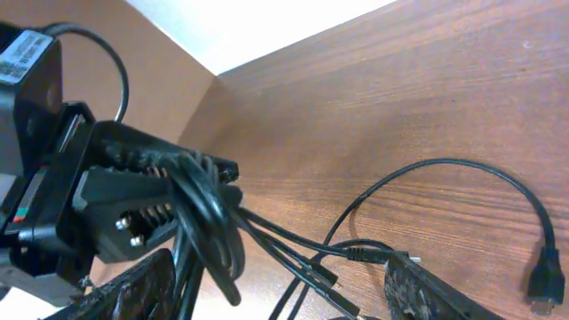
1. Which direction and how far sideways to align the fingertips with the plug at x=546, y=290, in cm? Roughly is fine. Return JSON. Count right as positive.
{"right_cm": 19}
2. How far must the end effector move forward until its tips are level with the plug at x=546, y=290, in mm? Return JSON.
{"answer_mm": 82}
